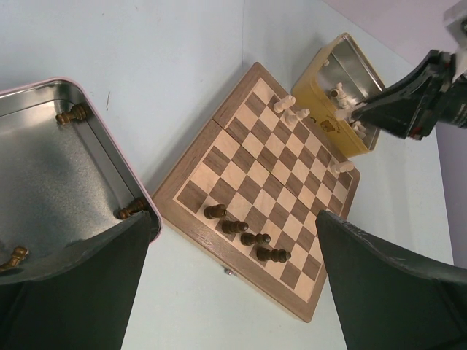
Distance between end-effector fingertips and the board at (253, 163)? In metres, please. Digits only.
0.254

